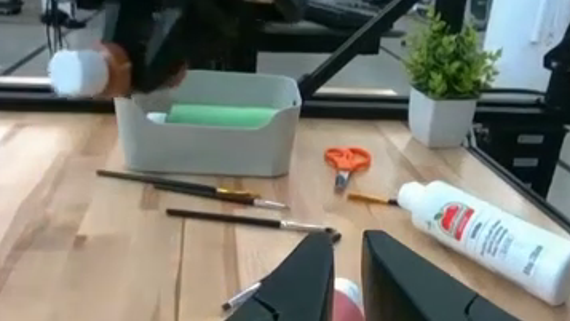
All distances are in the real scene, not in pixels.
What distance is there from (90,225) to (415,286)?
39.5 cm

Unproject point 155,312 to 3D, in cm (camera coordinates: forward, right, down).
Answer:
(33.5, -8.3, 9.8)

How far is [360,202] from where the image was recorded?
0.491 meters

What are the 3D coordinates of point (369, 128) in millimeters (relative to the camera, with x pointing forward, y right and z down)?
(682, 112, -42)

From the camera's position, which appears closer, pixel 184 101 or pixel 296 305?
pixel 296 305

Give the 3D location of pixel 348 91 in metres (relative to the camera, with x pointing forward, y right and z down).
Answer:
(0.770, 0.096, -0.102)

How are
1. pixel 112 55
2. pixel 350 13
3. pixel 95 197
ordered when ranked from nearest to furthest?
pixel 112 55 → pixel 95 197 → pixel 350 13

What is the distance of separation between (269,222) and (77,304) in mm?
165

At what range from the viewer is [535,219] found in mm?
472

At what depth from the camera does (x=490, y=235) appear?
1.233 feet

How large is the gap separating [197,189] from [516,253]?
28.1cm

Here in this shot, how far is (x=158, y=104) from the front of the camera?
1.938 feet

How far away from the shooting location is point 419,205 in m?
0.435

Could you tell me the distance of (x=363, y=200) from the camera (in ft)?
1.610

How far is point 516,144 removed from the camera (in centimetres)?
74.7

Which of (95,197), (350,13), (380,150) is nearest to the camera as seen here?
(95,197)

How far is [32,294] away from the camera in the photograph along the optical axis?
13.54 inches

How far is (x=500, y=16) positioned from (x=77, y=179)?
2.786 meters

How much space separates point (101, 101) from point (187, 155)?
0.231 meters

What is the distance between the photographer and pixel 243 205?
18.73 inches

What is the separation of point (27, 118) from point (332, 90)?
0.413 meters

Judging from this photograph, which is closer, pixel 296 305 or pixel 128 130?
pixel 296 305

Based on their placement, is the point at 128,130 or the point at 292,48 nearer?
the point at 128,130
